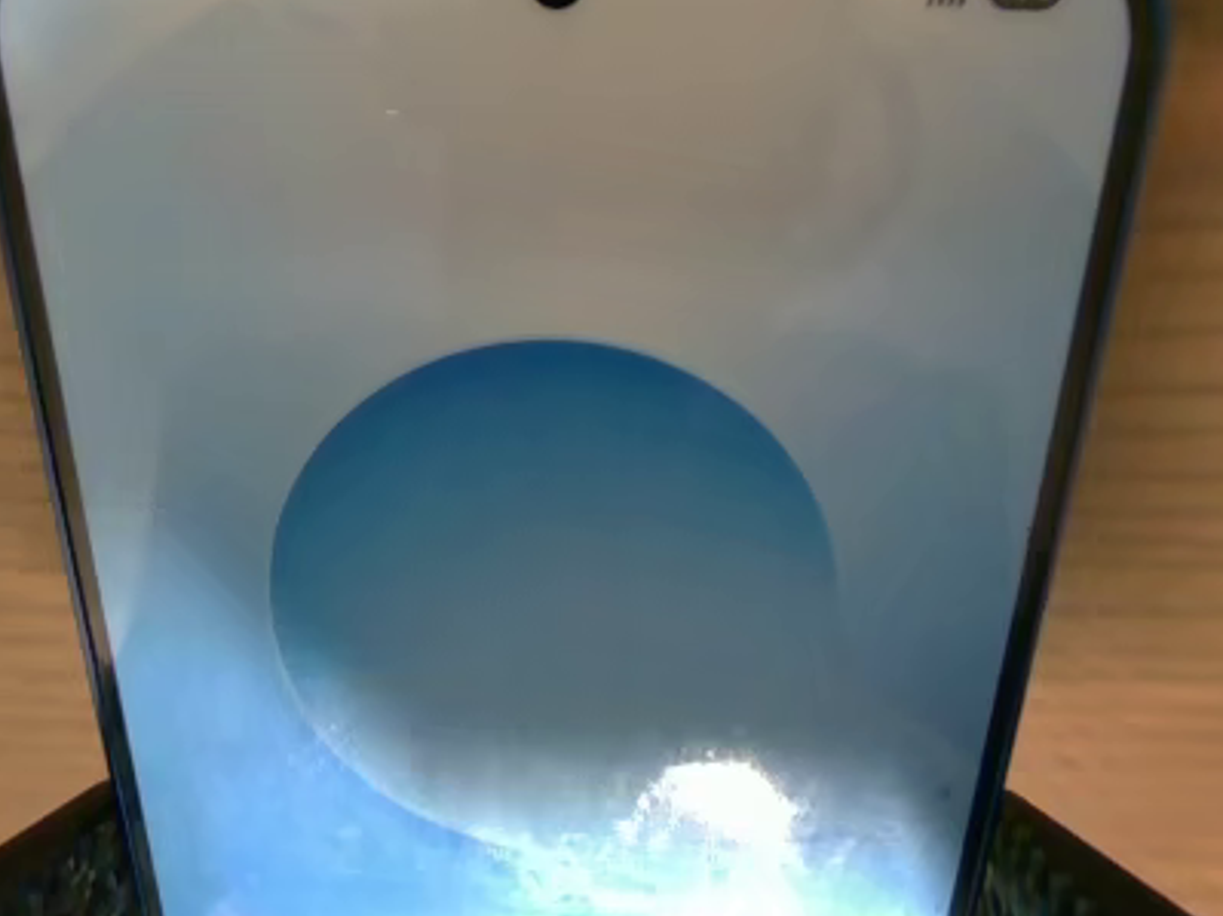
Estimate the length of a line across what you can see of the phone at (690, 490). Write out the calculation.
Actual size ≈ 7.8 cm
Opposite edges: (53, 490), (1065, 490)
Apparent size = 1065 - 53 = 1012 px
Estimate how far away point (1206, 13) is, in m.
0.09
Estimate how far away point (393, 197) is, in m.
0.07
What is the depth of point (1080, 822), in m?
0.12
